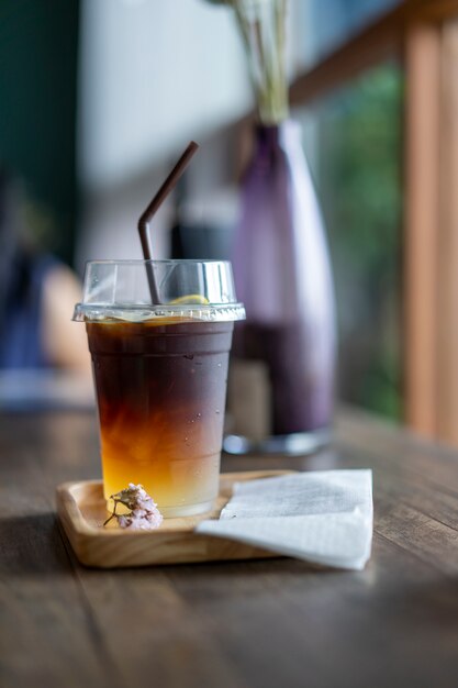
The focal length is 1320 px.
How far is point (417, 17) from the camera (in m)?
1.409
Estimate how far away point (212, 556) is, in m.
0.717
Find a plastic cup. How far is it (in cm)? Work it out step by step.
Location: (162, 375)
Opposite edges: (155, 261), (168, 516)
Size in pixels = sqrt((168 - 155)**2 + (516 - 261)**2) = 255 px
Physical size ~ 15.2 cm
Distance = focal length * physical size / size in pixels = 1320 * 15.2 / 255 = 78.7 cm
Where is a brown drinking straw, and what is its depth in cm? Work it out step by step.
Location: (154, 209)
Opposite edges: (153, 302), (191, 141)
Size in pixels = sqrt((191 - 153)**2 + (302 - 141)**2) = 165 px
Physical size ~ 9.9 cm
Distance = focal length * physical size / size in pixels = 1320 * 9.9 / 165 = 79.2 cm
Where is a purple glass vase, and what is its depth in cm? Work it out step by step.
Location: (281, 306)
Opposite edges: (281, 124), (281, 451)
Size in pixels = 451 - 124 = 327 px
Physical size ~ 26.5 cm
Distance = focal length * physical size / size in pixels = 1320 * 26.5 / 327 = 107.0 cm
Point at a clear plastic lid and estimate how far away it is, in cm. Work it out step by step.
Location: (159, 291)
Opposite edges: (85, 291), (234, 291)
Size in pixels = 234 - 85 = 149 px
Physical size ~ 9.0 cm
Distance = focal length * physical size / size in pixels = 1320 * 9.0 / 149 = 79.7 cm
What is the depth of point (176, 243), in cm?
125.1
